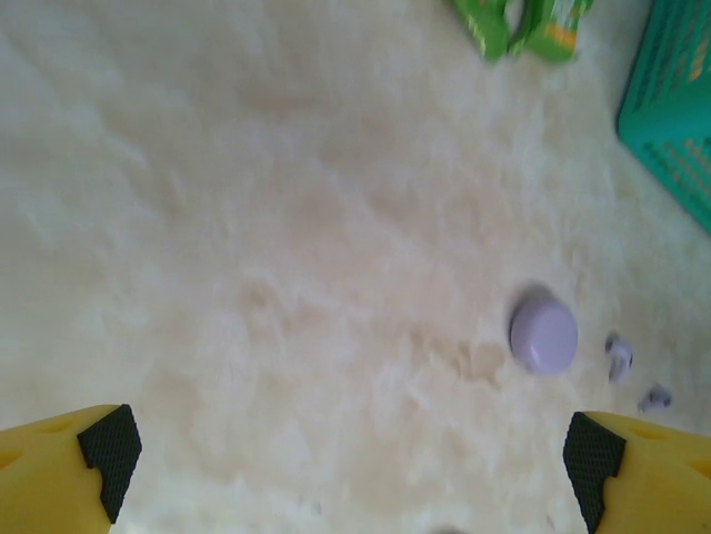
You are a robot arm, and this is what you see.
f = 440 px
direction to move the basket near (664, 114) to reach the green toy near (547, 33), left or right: left
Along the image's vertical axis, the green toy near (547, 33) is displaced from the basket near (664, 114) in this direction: up.
